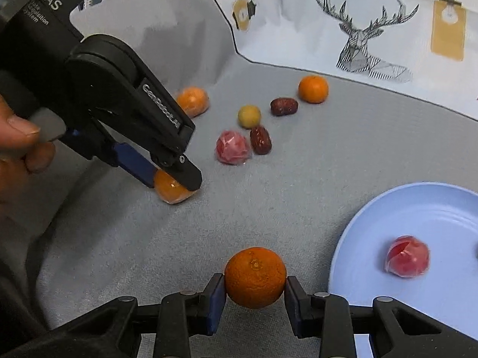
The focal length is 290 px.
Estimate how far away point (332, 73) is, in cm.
38.1
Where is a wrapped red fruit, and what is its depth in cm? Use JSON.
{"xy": [407, 256], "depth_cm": 17.3}
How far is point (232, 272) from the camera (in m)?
0.136
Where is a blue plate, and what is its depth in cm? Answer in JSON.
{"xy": [448, 302], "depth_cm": 16.7}
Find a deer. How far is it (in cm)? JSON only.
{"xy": [372, 29], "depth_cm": 37.8}
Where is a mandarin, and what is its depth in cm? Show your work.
Location: (255, 277)
Endpoints: (224, 278), (286, 278)
Apparent size = 286 − 224 = 62 px
True size ≈ 3.0 cm
Depth = focal length × true size ÷ apparent size = 290 × 3.0 ÷ 62 = 14.0 cm
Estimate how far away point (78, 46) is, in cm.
9.6
